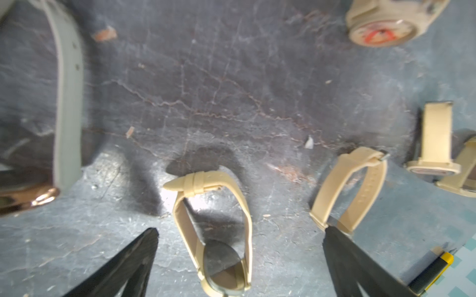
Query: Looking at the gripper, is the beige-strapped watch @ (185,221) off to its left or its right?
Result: Left.
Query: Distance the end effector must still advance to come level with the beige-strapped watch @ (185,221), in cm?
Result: Approximately 0.9 cm.
